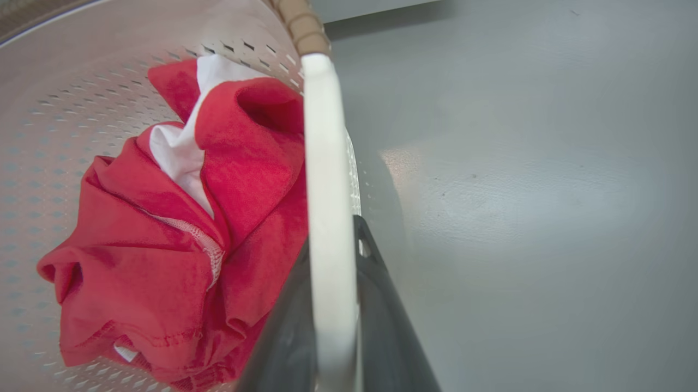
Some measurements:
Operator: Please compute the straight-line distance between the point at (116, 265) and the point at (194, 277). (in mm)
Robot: 44 mm
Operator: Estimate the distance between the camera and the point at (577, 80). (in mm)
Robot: 188 mm
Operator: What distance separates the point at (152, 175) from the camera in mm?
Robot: 157 mm
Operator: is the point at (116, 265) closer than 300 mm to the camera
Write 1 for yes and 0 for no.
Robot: 1
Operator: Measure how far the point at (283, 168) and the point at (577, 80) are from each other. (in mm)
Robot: 217 mm
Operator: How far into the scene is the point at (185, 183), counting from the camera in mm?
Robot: 157 mm
